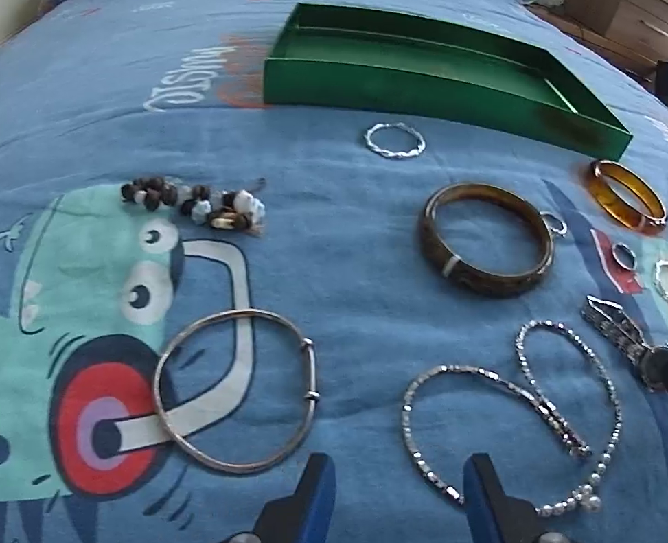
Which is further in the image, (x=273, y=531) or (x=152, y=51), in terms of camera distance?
(x=152, y=51)

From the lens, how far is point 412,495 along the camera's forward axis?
133 mm

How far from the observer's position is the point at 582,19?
1.433m

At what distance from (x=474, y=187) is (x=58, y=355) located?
0.763 ft

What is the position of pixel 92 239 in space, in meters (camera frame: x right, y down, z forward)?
(-0.131, -0.023, 0.201)

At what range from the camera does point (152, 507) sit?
0.412 ft

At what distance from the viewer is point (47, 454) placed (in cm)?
13.3

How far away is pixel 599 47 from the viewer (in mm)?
1347

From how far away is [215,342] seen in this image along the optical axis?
171mm

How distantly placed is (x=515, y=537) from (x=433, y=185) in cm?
20.6

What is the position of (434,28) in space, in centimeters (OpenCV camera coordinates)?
(10.2, -28.9, 42.4)

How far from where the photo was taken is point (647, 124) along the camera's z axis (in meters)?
0.421

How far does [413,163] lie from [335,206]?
64mm

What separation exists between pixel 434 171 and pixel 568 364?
13.9 centimetres

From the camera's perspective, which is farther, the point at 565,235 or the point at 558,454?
the point at 565,235

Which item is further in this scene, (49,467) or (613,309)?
(613,309)

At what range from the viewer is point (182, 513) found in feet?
0.411
